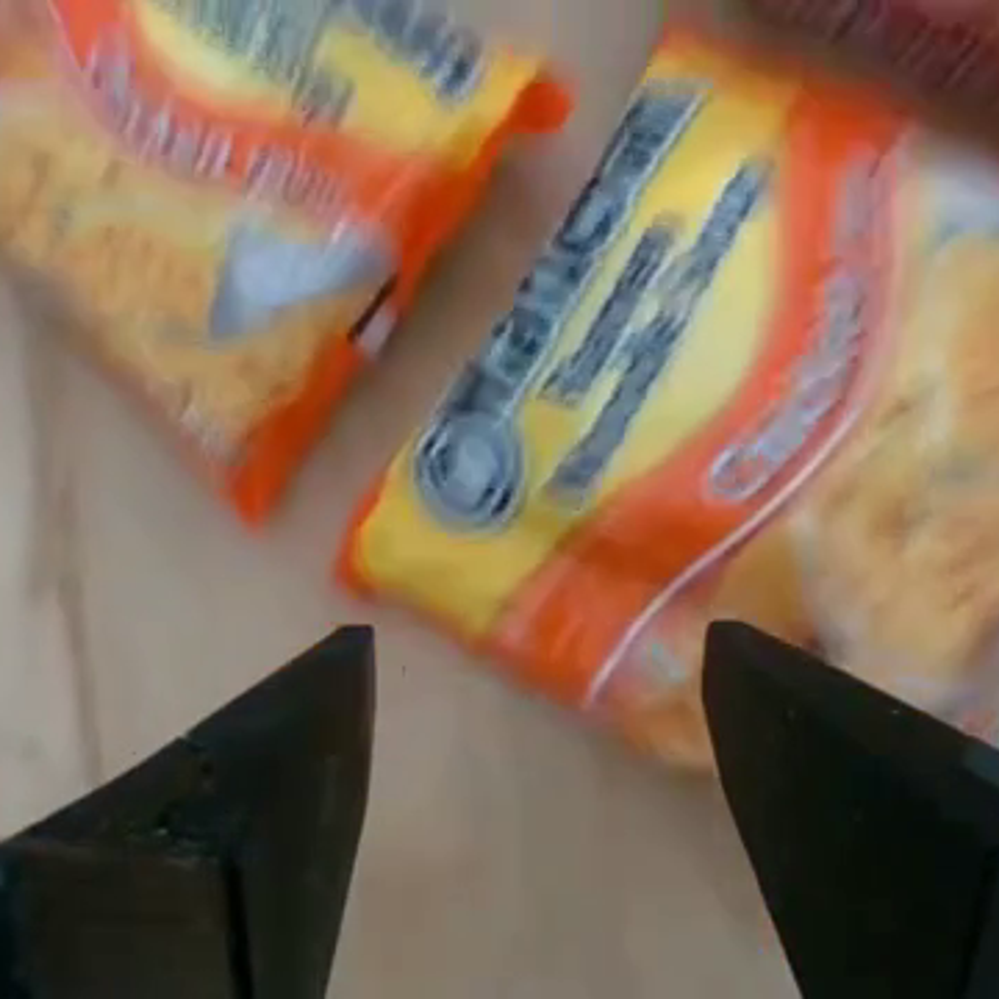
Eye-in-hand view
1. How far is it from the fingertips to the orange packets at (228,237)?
My estimate: 117 millimetres.
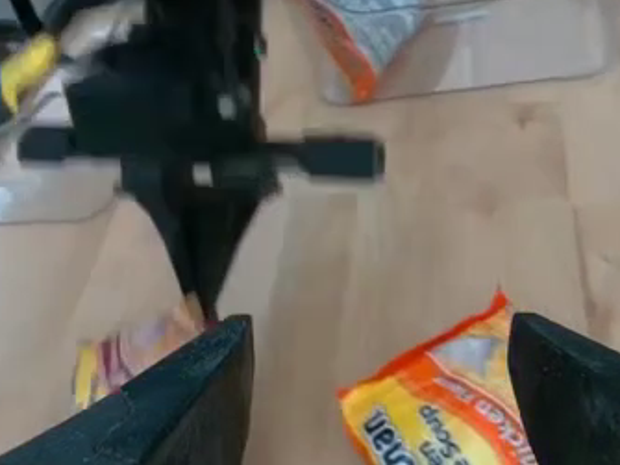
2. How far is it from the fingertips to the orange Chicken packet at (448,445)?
My estimate: 184 millimetres.
